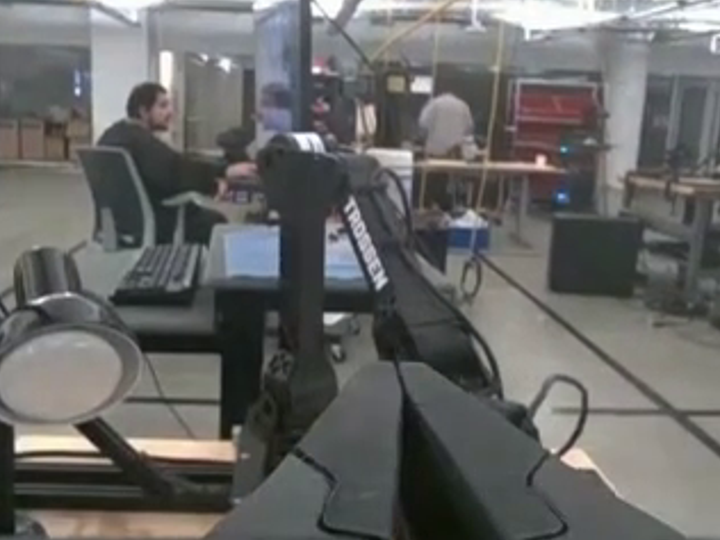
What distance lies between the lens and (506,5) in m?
4.780

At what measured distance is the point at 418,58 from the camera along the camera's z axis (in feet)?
15.875

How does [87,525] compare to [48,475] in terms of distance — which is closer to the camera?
[87,525]

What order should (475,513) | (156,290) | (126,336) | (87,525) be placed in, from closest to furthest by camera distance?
(475,513) → (126,336) → (87,525) → (156,290)

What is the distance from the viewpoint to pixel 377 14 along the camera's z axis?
4738 mm

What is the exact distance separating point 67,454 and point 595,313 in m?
4.143

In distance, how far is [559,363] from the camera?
3.795 meters

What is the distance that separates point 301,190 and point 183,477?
14.89 inches

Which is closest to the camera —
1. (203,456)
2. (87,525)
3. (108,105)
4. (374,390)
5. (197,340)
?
(374,390)

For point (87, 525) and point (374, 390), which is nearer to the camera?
point (374, 390)

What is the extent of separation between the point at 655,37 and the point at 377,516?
5.396 m

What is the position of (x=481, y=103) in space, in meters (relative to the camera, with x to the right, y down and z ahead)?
(0.799, -1.106, 4.950)

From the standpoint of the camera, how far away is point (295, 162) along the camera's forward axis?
2.327ft

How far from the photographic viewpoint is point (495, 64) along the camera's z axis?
479.2cm

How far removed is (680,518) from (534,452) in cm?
277.8

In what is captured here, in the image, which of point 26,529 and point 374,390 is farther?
point 26,529

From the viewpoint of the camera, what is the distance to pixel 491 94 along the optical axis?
4.896 metres

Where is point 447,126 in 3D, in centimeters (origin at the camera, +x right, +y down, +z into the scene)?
(55.7, -92.9, 481.2)

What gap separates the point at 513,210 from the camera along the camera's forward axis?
5.077 metres

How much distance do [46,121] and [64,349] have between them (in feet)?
15.106

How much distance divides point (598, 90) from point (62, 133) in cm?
350.1

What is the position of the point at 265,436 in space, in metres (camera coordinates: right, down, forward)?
(-0.108, 0.187, 0.835)

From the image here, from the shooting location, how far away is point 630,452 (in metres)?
2.948
